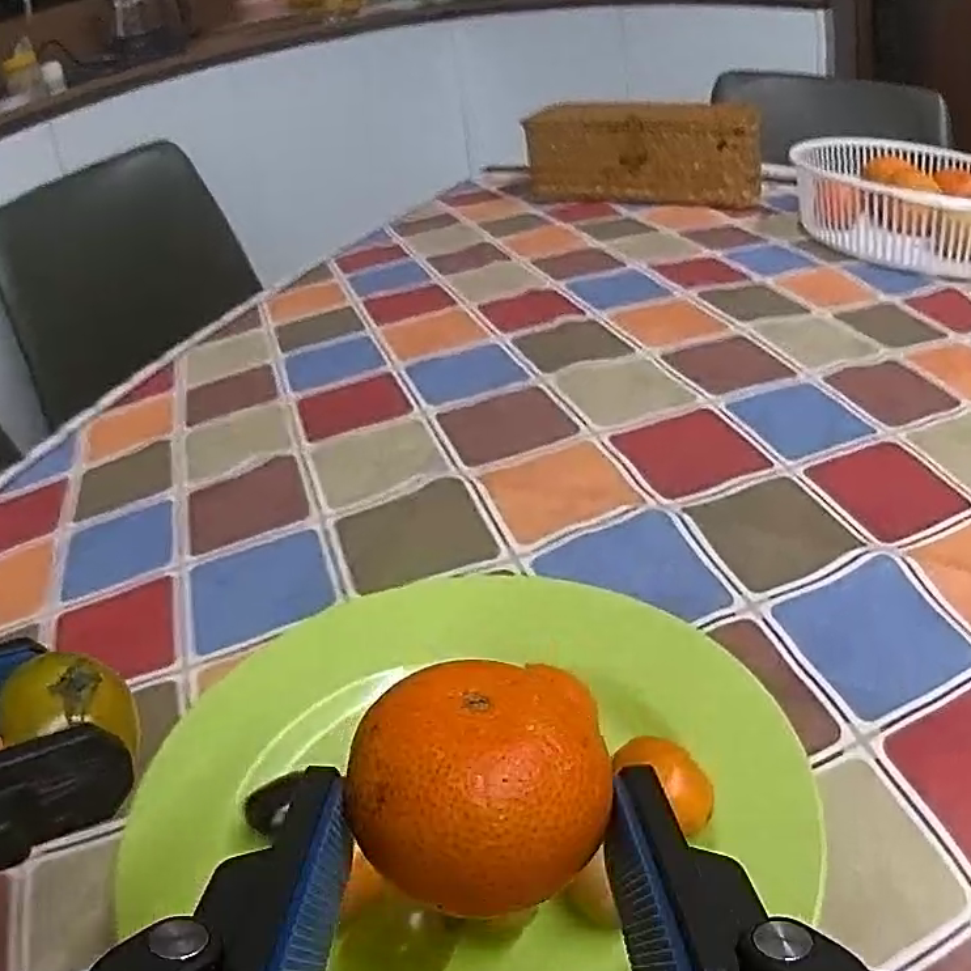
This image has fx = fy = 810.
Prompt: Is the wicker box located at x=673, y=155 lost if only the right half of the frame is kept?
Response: no

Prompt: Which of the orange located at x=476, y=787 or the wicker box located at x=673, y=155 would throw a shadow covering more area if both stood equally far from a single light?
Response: the wicker box

